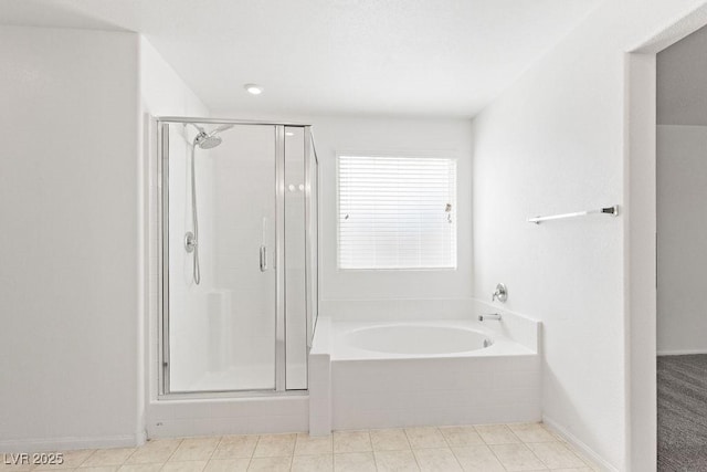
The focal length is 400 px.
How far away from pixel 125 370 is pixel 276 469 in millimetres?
987

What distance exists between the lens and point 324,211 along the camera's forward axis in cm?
362

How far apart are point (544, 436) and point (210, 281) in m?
2.19

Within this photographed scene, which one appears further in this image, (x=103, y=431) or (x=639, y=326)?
(x=103, y=431)

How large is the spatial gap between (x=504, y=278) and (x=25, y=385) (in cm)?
306

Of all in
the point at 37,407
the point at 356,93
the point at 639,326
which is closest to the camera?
the point at 639,326

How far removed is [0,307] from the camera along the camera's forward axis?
214cm

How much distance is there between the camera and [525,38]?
2.27m

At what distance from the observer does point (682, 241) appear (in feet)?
13.3

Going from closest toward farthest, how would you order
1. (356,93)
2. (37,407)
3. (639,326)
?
(639,326) < (37,407) < (356,93)

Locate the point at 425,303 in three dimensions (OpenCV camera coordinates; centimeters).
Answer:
(65, 61, 364)

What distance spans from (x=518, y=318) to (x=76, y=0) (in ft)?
10.2

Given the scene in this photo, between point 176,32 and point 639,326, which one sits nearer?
point 639,326

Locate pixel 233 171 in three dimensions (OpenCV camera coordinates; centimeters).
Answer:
(-73, -39, 248)

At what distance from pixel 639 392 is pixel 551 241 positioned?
2.97 ft

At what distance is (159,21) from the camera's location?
211 centimetres

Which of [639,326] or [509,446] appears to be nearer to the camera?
[639,326]

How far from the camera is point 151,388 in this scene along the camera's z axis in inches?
92.6

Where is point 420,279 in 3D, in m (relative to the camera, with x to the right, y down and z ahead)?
(0.61, 0.39, 3.69)

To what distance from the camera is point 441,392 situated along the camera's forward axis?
2.47 m

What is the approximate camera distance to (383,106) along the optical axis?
335 centimetres

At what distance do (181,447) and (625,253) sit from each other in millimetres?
2461

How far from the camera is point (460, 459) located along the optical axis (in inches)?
82.0
